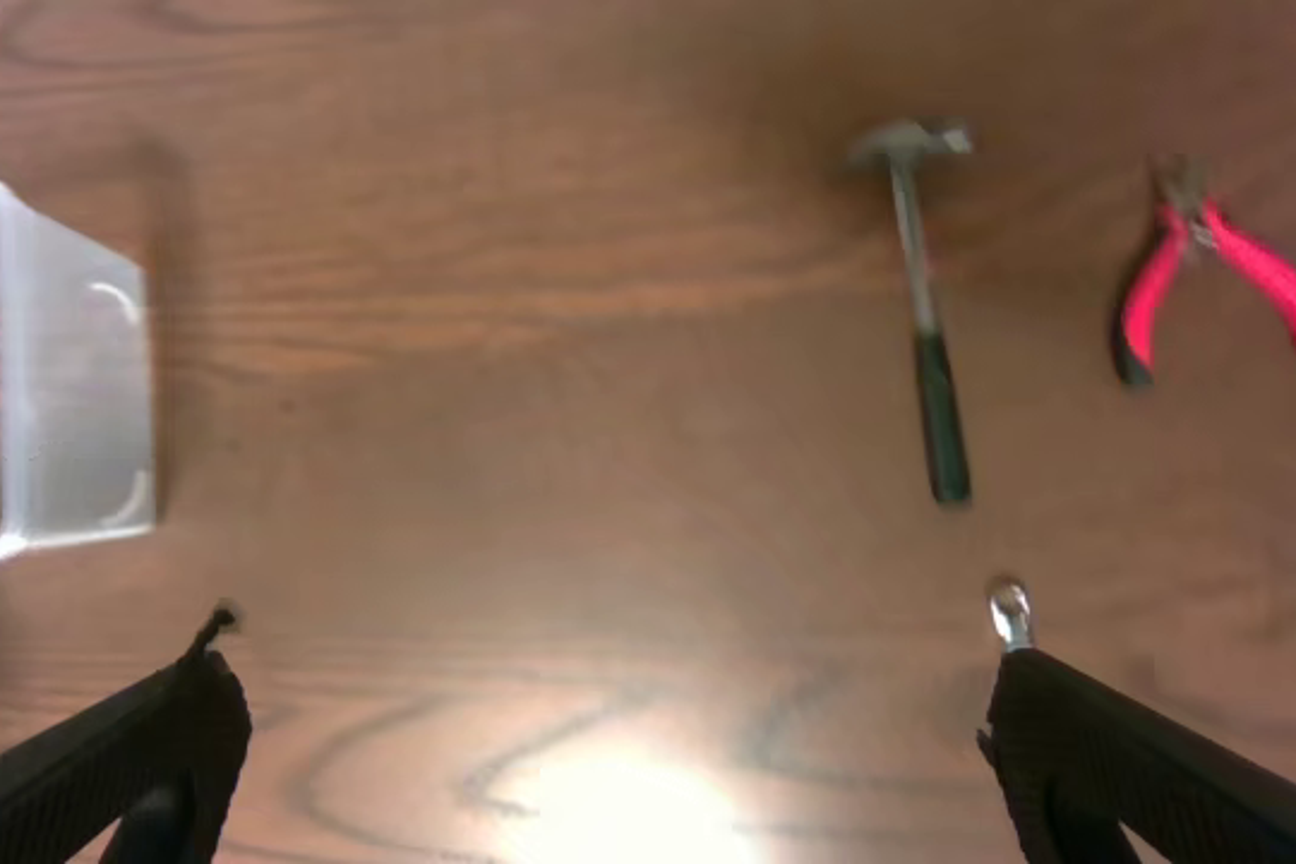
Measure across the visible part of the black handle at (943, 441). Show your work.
True size ~ 7.8 cm
Endpoints: (926, 335), (953, 501)
Apparent size = sqrt((953 - 926)**2 + (501 - 335)**2) = 168 px
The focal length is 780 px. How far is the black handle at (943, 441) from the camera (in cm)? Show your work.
Depth = focal length * true size / apparent size = 780 * 7.8 / 168 = 36.2 cm
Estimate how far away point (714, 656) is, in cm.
37.2
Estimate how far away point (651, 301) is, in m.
0.40
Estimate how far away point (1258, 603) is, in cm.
33.1
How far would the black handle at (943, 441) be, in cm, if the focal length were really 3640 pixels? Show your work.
Depth = focal length * true size / apparent size = 3640 * 7.8 / 168 = 169.0 cm
